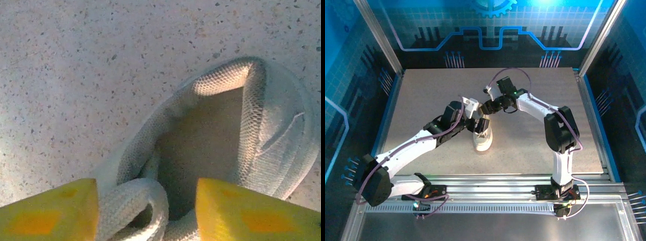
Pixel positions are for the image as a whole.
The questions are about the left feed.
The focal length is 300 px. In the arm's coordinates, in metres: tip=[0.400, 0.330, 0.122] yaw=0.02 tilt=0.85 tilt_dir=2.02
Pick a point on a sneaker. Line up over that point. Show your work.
Sneaker: pixel (276, 133)
Where the gripper would land: (219, 182)
Gap right in the image ≈ 0.039 m
Gap up in the image ≈ 0.019 m
Image right, in the arm's axes = (cos(yaw), sin(yaw)) = (cos(0.02), sin(0.02)) = (1.000, 0.020)
Image up, in the arm's axes = (-sin(yaw), cos(yaw)) = (-0.020, 1.000)
Move = gap right × image right + gap up × image up = 0.039 × (1.000, 0.020) + 0.019 × (-0.020, 1.000) = (0.039, 0.020) m
New position = tip + move = (0.400, 0.330) + (0.039, 0.020) = (0.439, 0.350) m
Length of the move = √(0.039² + 0.020²) = 0.044 m
Lined up before the move (within 0.02 m)? 0.044 ≥ 0.02, so no
